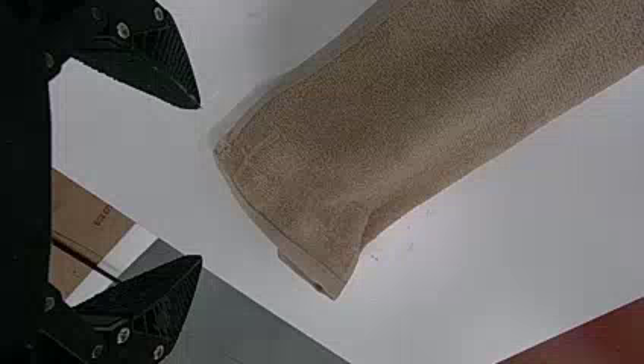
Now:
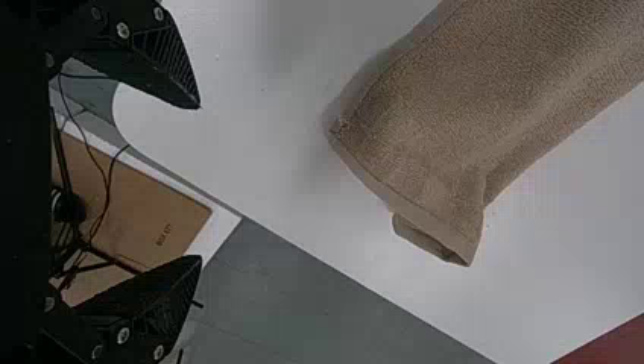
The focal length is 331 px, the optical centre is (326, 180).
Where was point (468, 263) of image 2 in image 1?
[334, 297]
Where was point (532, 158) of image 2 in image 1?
[412, 203]
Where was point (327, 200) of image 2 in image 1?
[216, 216]
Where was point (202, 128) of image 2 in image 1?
[84, 128]
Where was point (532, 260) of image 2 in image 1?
[419, 295]
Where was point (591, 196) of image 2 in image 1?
[474, 243]
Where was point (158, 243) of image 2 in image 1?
[97, 223]
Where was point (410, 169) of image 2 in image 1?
[284, 200]
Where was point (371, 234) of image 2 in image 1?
[261, 253]
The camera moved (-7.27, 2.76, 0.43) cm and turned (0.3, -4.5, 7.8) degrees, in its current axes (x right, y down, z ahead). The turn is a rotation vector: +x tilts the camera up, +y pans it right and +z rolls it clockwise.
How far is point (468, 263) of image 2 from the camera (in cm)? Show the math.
In image 1: (334, 297)
Lens distortion: small
With the camera's turn undone = (334, 297) rotated by (-0.3, 4.5, -7.8) degrees = (376, 296)
Shift in x = 376 - 468 = -92 px
Pixels from centre = 376 - 326 = 50 px
Depth = (focal length × move right - pixels from centre × move ahead) / shift = (331 × (-7.27) - 50 × 0.43) / (-92) = (-2406.37 - 21.5) / (-92) = -2427.87 / (-92) = 26.4 cm
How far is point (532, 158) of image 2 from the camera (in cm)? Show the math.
In image 1: (412, 203)
Lens distortion: small
With the camera's turn undone = (412, 203) rotated by (-0.3, 4.5, -7.8) degrees = (443, 191)
Shift in x = 443 - 532 = -89 px
Pixels from centre = 443 - 326 = 117 px
Depth = (focal length × move right - pixels from centre × move ahead) / shift = (331 × (-7.27) - 117 × 0.43) / (-89) = (-2406.37 - 50.31) / (-89) = -2456.68 / (-89) = 27.6 cm
